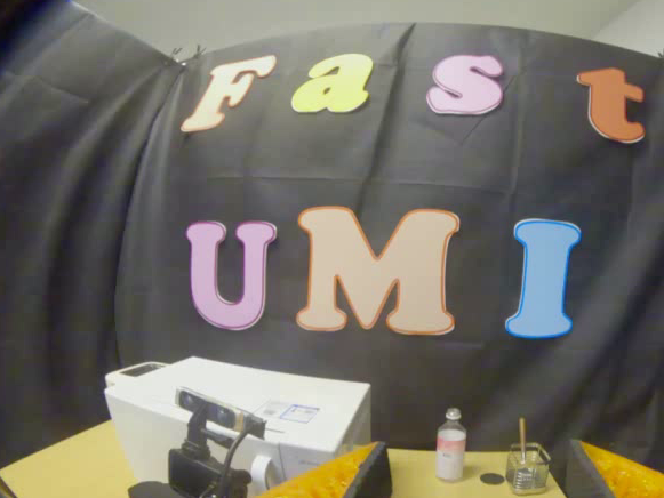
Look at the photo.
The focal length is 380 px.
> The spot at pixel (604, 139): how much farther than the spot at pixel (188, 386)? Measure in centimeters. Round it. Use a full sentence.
The depth offset of the spot at pixel (604, 139) relative to the spot at pixel (188, 386) is 9 cm.
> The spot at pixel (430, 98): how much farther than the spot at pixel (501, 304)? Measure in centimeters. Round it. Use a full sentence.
The depth offset of the spot at pixel (430, 98) relative to the spot at pixel (501, 304) is 12 cm.
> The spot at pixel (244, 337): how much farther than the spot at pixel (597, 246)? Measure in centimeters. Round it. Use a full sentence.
The depth offset of the spot at pixel (244, 337) relative to the spot at pixel (597, 246) is 27 cm.
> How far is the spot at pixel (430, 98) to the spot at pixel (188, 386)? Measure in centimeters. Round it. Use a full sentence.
Measured point to point, the spot at pixel (430, 98) and the spot at pixel (188, 386) are 89 cm apart.
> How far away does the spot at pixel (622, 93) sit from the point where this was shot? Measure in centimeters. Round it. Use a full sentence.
Looking through the camera, the spot at pixel (622, 93) is about 66 cm away.
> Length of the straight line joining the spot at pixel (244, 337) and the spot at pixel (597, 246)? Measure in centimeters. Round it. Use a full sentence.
Between the spot at pixel (244, 337) and the spot at pixel (597, 246), the distance is 91 cm.
